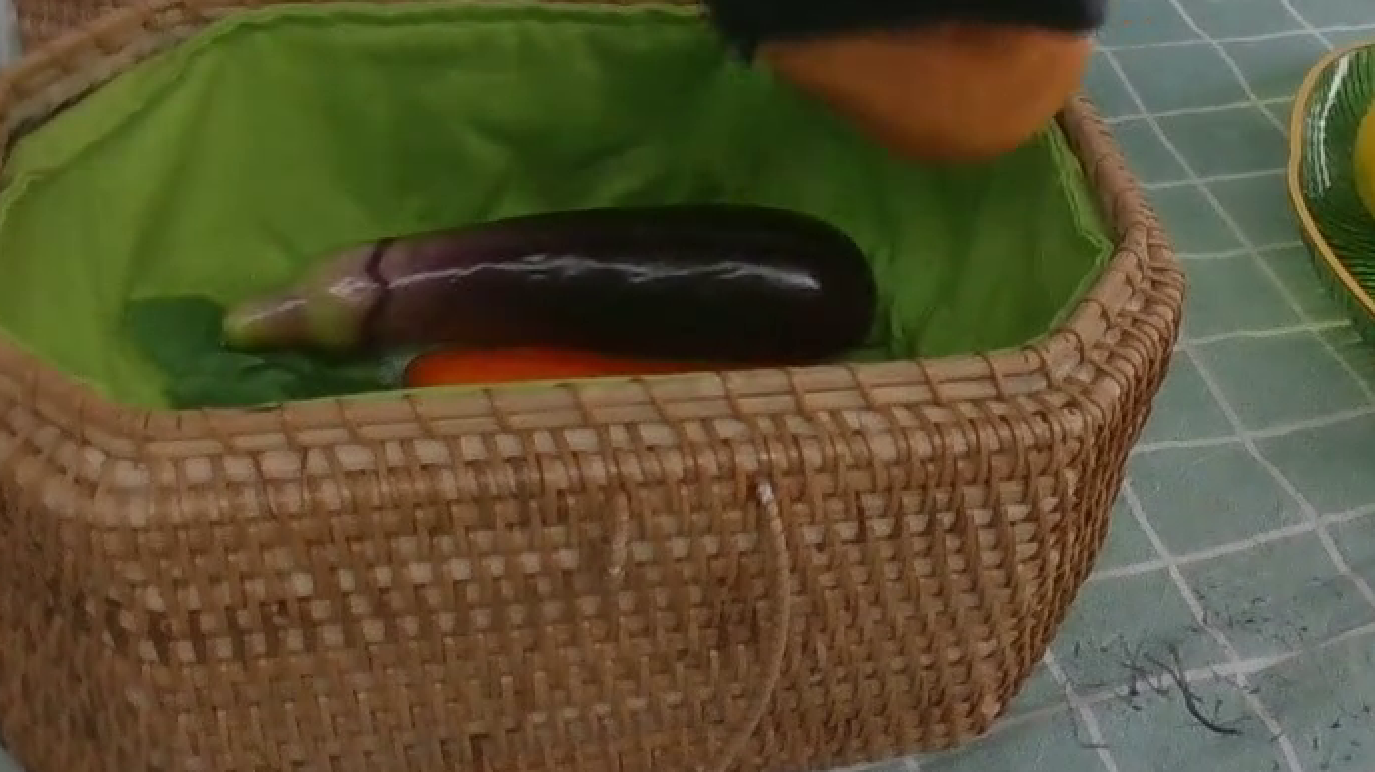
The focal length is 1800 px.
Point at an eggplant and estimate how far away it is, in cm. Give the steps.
Pixel: (651, 282)
Edges: (305, 274), (878, 287)
Size in pixels = sqrt((878 - 305)**2 + (287 - 274)**2) = 573 px
Physical size ~ 14.3 cm
Depth = focal length * physical size / size in pixels = 1800 * 14.3 / 573 = 44.9 cm
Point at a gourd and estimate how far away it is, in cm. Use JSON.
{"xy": [952, 88], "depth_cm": 32.3}
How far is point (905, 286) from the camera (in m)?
0.469
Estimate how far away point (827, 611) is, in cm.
37.5
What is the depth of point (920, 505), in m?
0.364
